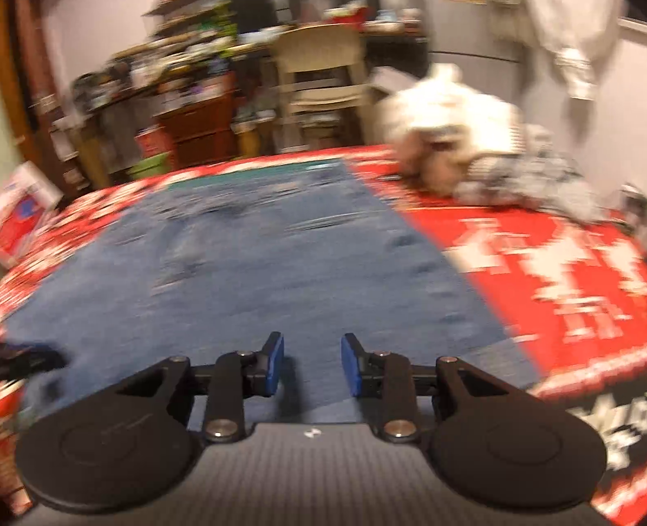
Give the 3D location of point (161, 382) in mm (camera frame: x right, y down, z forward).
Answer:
(-46, 34, 73)

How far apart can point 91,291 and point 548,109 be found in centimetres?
180.5

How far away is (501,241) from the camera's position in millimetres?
252

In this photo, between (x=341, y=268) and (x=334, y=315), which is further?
(x=341, y=268)

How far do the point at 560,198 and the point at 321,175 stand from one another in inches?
11.73

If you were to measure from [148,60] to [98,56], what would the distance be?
2.301 feet

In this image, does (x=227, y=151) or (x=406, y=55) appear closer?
(x=406, y=55)

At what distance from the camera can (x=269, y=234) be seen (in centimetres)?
28.6

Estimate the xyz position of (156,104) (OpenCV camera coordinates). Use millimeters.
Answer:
(-1070, -1034, 1557)

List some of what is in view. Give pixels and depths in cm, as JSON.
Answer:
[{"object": "shorts", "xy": [262, 283], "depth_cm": 23.8}]

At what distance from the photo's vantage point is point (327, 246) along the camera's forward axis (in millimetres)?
263

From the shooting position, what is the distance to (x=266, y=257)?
0.262 m

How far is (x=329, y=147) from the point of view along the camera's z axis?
1.681 m

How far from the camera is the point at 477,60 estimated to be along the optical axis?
1.143m

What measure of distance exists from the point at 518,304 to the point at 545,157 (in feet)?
0.735

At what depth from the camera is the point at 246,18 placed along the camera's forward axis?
3.912 ft

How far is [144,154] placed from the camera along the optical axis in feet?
6.121

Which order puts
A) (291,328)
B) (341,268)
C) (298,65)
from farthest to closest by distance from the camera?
1. (298,65)
2. (341,268)
3. (291,328)
